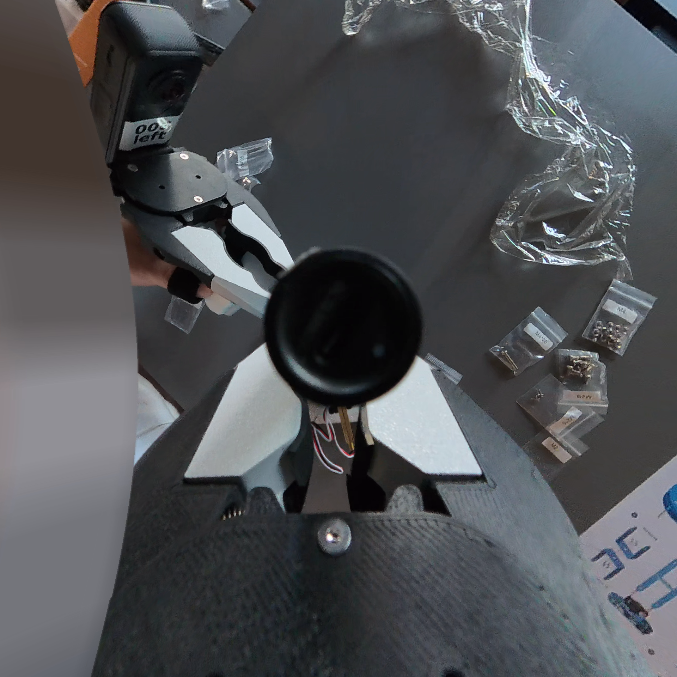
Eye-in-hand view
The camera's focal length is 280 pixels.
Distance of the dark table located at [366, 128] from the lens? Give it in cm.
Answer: I'd estimate 29 centimetres.
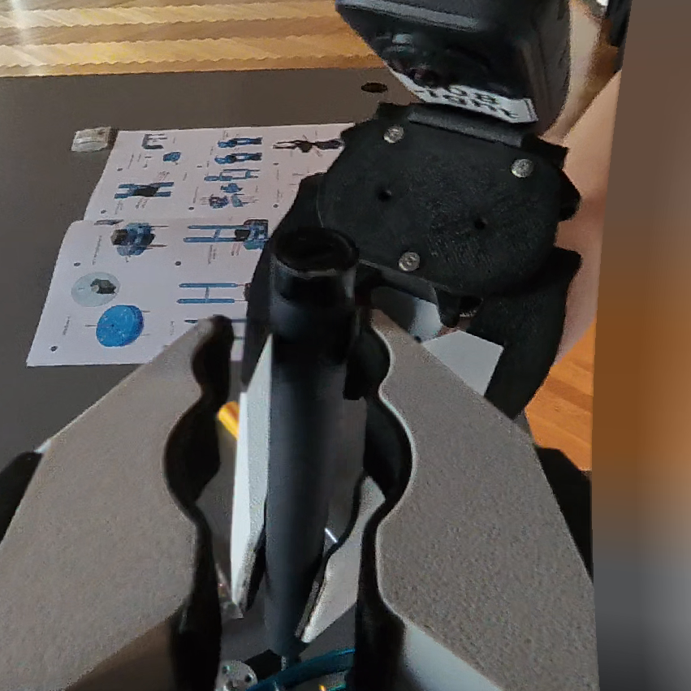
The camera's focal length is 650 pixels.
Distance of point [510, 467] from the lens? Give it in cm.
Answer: I'd estimate 9 centimetres.
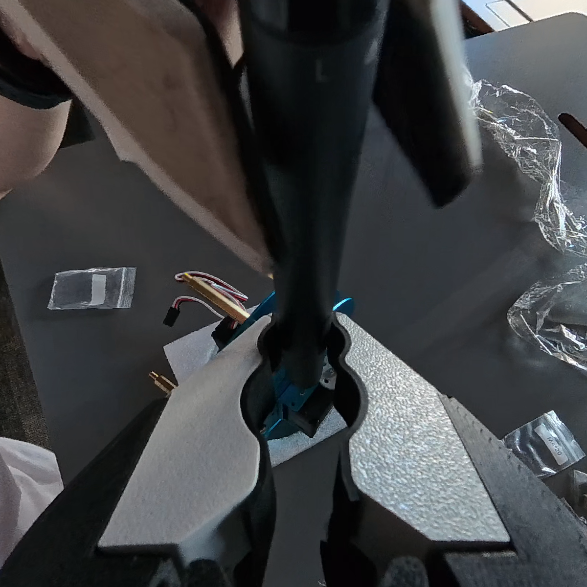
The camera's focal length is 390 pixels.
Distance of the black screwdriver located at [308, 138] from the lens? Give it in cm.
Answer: I'd estimate 5 centimetres.
